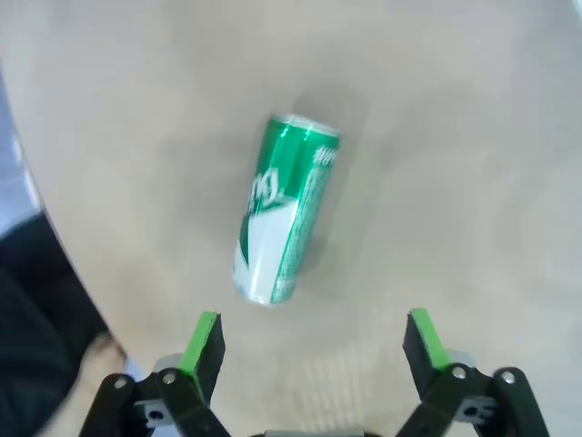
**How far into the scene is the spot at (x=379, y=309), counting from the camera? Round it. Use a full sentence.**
Looking through the camera, the spot at (x=379, y=309) is about 27 centimetres away.

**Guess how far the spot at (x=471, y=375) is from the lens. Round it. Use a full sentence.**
The estimated depth of the spot at (x=471, y=375) from the camera is 9 centimetres.

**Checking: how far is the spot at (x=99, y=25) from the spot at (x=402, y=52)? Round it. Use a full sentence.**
The Euclidean distance from the spot at (x=99, y=25) to the spot at (x=402, y=52) measures 29 centimetres.

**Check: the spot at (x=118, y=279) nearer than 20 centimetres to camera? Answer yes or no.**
No.

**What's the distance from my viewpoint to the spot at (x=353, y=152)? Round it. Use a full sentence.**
In this image, the depth of the spot at (x=353, y=152) is roughly 24 centimetres.

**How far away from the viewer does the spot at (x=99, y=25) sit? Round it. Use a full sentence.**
Along the camera's viewing axis, the spot at (x=99, y=25) is 25 centimetres out.

